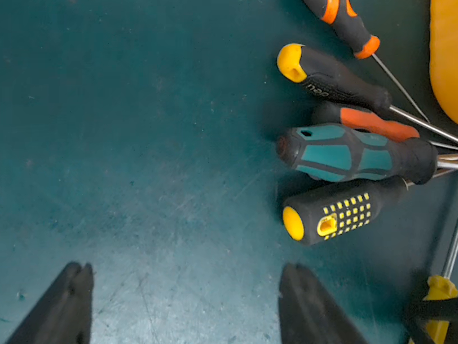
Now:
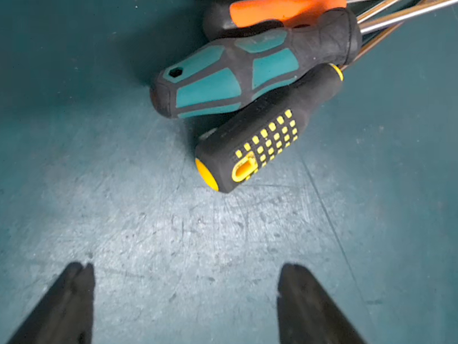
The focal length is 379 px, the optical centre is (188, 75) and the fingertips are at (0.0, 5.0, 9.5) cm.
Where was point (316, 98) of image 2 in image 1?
[388, 195]
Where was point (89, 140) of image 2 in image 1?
[206, 170]
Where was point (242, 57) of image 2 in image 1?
[357, 143]
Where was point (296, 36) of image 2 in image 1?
[393, 145]
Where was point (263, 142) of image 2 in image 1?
[344, 210]
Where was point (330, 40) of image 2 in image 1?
[415, 159]
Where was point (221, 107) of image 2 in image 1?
[329, 173]
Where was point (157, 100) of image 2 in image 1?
[284, 150]
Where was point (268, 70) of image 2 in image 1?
[371, 160]
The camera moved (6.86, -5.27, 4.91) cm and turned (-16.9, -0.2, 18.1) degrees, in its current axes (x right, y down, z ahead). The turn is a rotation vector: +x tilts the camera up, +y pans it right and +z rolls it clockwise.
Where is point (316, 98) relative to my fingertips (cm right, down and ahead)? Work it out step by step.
In image 1: (388, 195)
Lens distortion: small
Corrected for the turn = (388, 195) rotated by (16.9, 0.2, -18.1) degrees = (394, 16)
Shift in y = 16 − 98 = -82 px
Pixels from centre = 16 − 75 = -59 px
Depth = (focal length × move down − pixels from centre × move ahead) ÷ shift = (379 × (-5.27) − (-59) × 4.91) ÷ (-82) = (-1997.33 − (-289.69)) ÷ (-82) = -1707.64 ÷ (-82) = 20.8 cm
Right of the camera ≈ 7.0 cm
Down from the camera ≈ 1.1 cm
Offset = (right, down, depth) − fingertips = (7.0, 1.1, 20.8) − (0.0, 5.0, 9.5) = (7.0, -3.9, 11.3) cm
Between the fingers? no
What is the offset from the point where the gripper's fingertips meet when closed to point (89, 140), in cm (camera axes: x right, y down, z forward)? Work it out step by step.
In image 1: (206, 170)
Lens distortion: small
Corrected for the turn = (206, 170) rotated by (16.9, 0.2, -18.1) degrees = (217, 48)
Shift in x = 217 − 89 = 128 px
Pixels from centre = 217 − 188 = 29 px
Depth = (focal length × move right − pixels from centre × move ahead) ÷ shift = (379 × 6.86 − 29 × 4.91) ÷ 128 = (2599.94 − 142.39) ÷ 128 = 2457.55 ÷ 128 = 19.2 cm
Right of the camera ≈ -5.0 cm
Down from the camera ≈ 3.1 cm
Offset = (right, down, depth) − fingertips = (-5.0, 3.1, 19.2) − (0.0, 5.0, 9.5) = (-5.0, -1.9, 9.7) cm
Between the fingers? no
